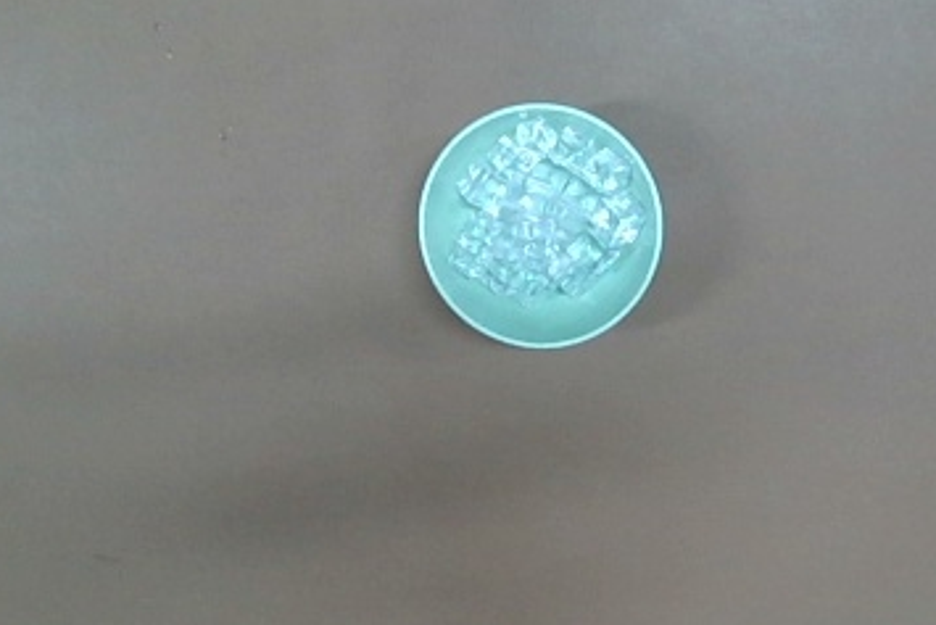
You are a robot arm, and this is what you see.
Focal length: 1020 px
If the bowl at (449,270) and the ice at (539,217) were both measured, the longer would be the bowl.
Measured along the camera's axes, the move that sends the ice at (539,217) to where the bowl at (449,270) is comes to 5.1 centimeters to the left, 3.0 centimeters down and 0.0 centimeters back.
